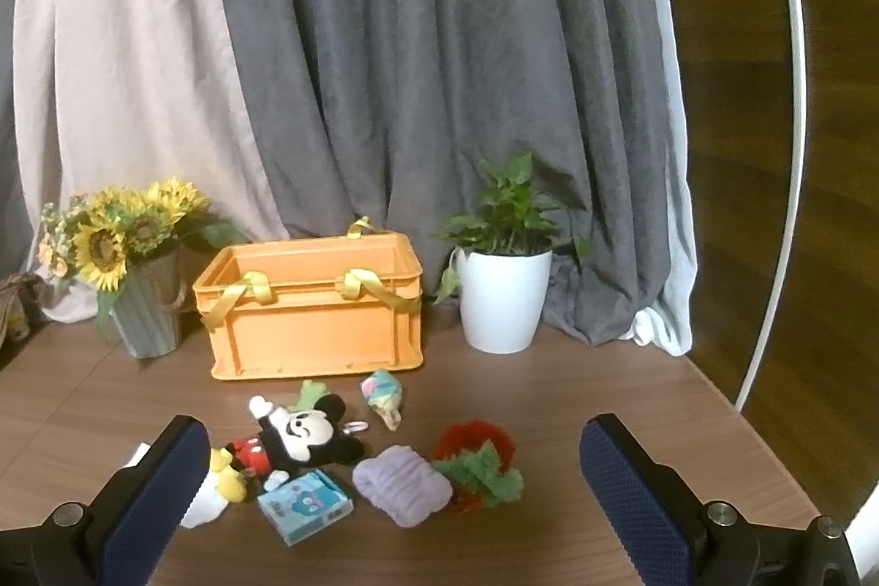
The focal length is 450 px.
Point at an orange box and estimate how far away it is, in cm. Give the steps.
Pixel: (314, 312)
Endpoints: (200, 316), (422, 294)
Apparent size = sqrt((422 - 200)**2 + (316 - 294)**2) = 223 px
Actual size ~ 28.1 cm
Distance from the camera = focal length * actual size / apparent size = 450 * 28.1 / 223 = 56.7 cm
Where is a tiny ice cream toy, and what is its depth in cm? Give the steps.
Pixel: (382, 396)
Endpoints: (368, 377), (401, 413)
Apparent size = sqrt((401 - 368)**2 + (413 - 377)**2) = 49 px
Actual size ~ 5.7 cm
Distance from the camera = focal length * actual size / apparent size = 450 * 5.7 / 49 = 52.3 cm
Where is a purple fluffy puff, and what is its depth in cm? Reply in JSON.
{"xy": [401, 487], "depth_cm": 35.7}
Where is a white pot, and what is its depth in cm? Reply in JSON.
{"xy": [504, 293], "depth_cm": 59.1}
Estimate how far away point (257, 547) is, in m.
0.338
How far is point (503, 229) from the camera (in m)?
0.586
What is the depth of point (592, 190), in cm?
62.5
